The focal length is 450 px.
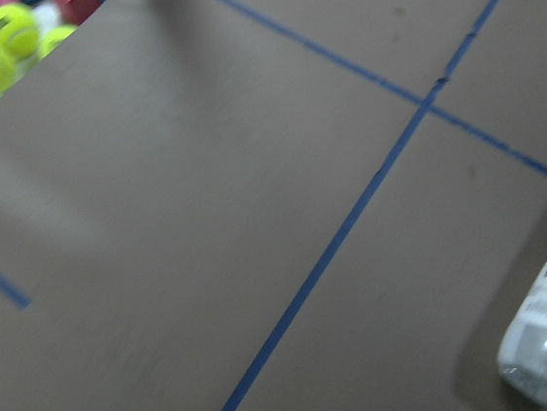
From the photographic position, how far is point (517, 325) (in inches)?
12.55

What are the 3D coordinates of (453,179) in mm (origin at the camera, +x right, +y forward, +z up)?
(169, 422, 25)

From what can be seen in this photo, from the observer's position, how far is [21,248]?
415mm

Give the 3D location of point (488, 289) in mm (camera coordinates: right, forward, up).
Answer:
(181, 378, -70)

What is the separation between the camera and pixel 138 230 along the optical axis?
1.365 feet

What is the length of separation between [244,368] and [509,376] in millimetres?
197

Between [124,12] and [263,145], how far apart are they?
0.25 metres

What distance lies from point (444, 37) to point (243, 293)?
353mm

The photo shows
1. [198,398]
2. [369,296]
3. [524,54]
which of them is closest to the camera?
[198,398]

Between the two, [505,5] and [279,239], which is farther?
[505,5]

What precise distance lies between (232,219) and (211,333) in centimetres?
10.3

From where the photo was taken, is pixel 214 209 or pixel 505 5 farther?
pixel 505 5

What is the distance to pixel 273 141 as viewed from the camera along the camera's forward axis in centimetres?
44.9

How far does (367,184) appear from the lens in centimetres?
42.4

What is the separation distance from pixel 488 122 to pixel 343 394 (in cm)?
29.4

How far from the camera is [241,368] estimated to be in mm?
363

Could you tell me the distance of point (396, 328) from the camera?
368 millimetres

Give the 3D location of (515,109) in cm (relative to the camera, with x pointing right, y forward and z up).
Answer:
(24.4, 45.0, 9.7)

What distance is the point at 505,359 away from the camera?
1.022 feet

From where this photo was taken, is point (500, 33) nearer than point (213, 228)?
No

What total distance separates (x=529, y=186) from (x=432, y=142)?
9.6 centimetres

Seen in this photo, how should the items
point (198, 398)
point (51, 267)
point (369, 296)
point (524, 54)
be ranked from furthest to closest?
point (524, 54), point (51, 267), point (369, 296), point (198, 398)

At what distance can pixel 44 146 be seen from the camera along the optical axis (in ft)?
1.51
